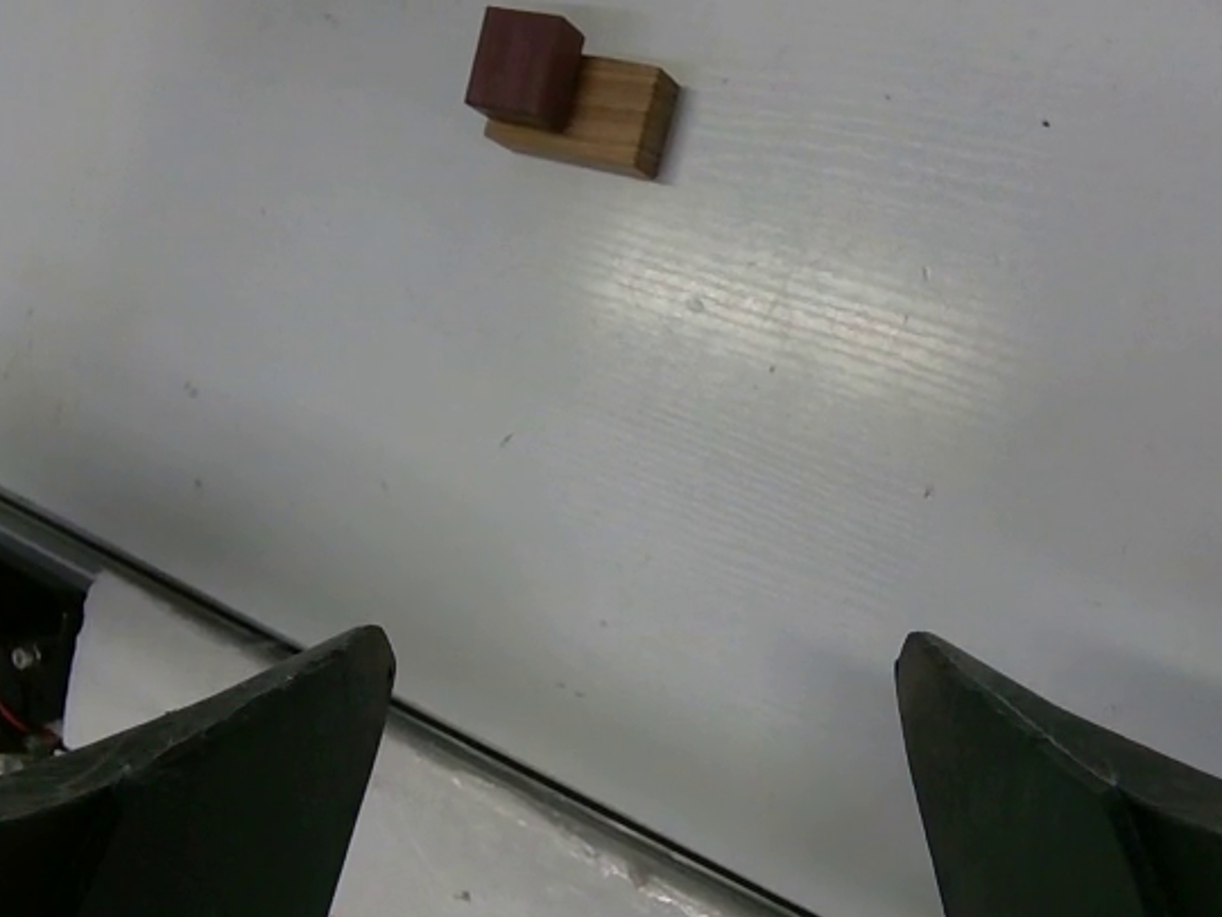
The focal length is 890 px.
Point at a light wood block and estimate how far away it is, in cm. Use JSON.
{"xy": [625, 100], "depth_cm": 27.1}
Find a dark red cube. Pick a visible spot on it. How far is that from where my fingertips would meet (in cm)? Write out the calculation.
Where the fingertips would meet: at (638, 651), depth ≈ 14.9 cm
Dark red cube: at (530, 50), depth ≈ 26.6 cm
Ahead = object depth - fingertip depth = 26.6 - 14.9 = 11.7 cm
Right of the fingertips ≈ -3.7 cm
Down from the fingertips ≈ -16.6 cm
Total distance = √(ahead² + right² + down²) = √(11.7² + (-3.7)² + (-16.6)²) = 20.6 cm
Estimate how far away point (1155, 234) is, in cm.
22.7
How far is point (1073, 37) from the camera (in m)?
0.232
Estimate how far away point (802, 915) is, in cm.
28.2
